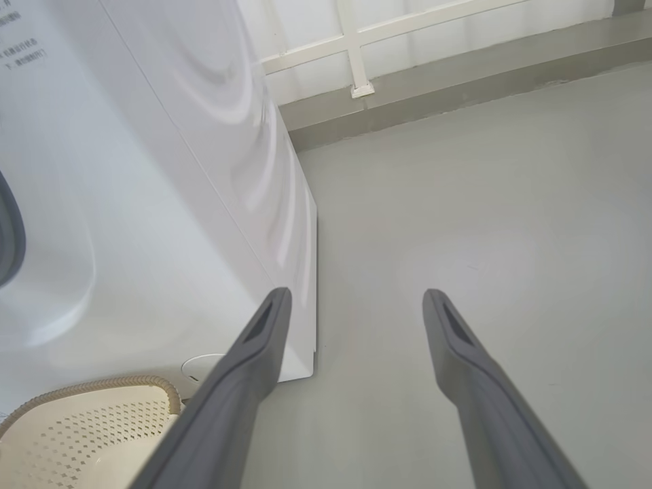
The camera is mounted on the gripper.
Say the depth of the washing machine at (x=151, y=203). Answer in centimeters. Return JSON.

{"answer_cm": 27.1}

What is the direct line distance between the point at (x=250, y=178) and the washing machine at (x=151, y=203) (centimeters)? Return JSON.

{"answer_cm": 17.1}

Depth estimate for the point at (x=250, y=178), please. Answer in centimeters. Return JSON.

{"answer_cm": 42.9}

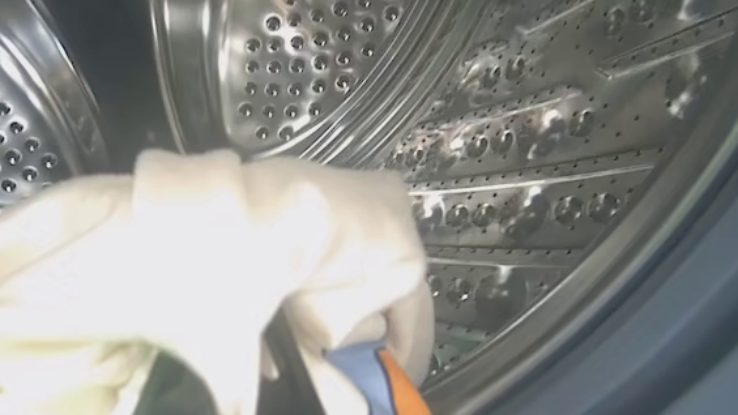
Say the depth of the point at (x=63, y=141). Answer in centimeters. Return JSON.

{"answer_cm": 38.2}

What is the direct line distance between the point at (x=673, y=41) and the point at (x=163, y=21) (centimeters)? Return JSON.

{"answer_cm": 26.0}

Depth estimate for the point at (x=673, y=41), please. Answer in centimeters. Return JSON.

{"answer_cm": 30.6}

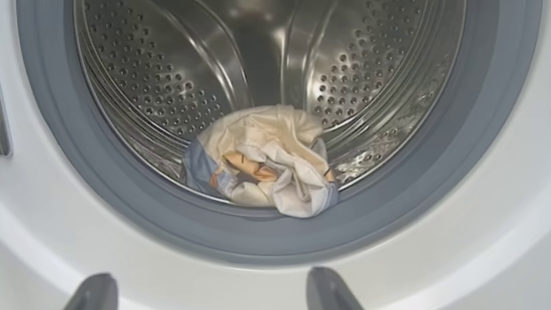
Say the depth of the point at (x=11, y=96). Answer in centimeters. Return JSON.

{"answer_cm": 34.8}

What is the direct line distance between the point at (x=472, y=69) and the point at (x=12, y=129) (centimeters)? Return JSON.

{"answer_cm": 33.5}

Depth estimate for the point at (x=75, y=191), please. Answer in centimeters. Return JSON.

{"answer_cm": 38.1}

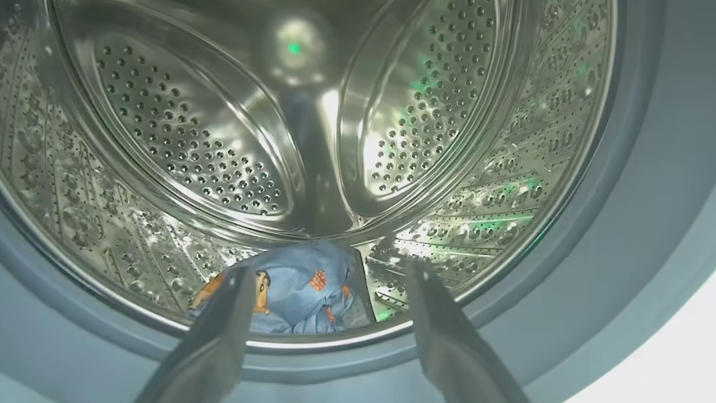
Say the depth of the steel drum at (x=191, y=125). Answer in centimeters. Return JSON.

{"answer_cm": 46.5}

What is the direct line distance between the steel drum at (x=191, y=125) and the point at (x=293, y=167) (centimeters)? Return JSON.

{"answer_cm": 13.0}

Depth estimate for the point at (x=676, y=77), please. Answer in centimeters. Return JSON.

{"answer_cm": 14.0}

